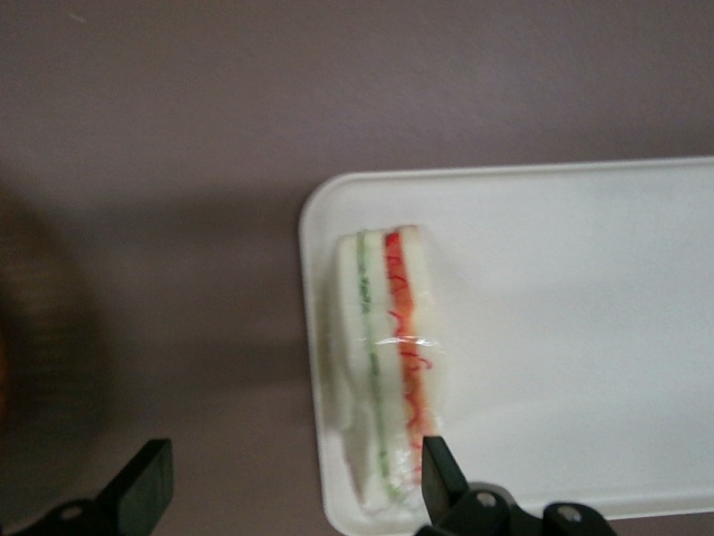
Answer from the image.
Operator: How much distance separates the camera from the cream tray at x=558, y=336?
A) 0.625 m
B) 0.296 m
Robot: B
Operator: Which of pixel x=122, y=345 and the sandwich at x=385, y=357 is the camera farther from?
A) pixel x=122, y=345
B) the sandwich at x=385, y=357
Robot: A
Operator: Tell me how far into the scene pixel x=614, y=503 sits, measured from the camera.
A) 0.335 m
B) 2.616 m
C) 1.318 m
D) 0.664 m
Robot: A
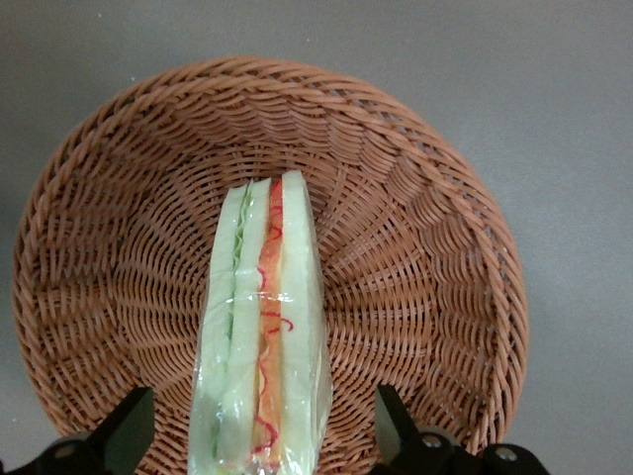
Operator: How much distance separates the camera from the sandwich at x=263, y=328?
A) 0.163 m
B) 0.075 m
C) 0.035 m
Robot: A
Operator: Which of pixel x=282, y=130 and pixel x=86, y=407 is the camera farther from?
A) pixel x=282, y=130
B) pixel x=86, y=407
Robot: B
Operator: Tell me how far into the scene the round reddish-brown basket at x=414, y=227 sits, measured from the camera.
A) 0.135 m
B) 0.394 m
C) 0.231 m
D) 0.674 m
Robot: C
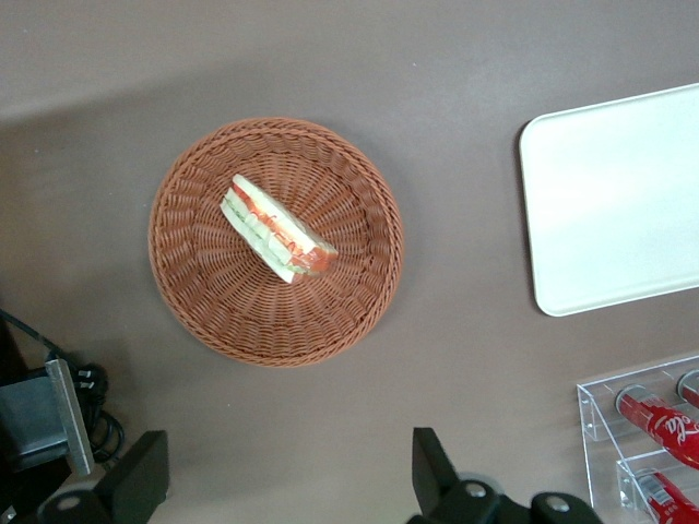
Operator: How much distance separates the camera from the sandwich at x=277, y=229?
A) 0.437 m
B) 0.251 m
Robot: A
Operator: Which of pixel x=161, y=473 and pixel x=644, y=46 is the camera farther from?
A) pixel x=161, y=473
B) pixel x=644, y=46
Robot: B
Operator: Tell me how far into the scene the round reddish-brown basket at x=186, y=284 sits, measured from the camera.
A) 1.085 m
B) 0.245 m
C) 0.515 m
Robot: C
